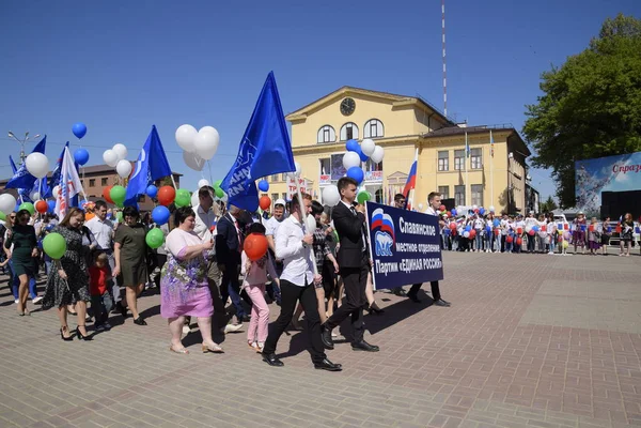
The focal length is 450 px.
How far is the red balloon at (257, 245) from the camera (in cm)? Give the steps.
Edges: (256, 233), (256, 261)
True size ~ 32.5 cm
Apparent size = 261 - 233 = 28 px
Distance from the camera = focal length * true size / apparent size = 450 * 32.5 / 28 = 522.3 cm
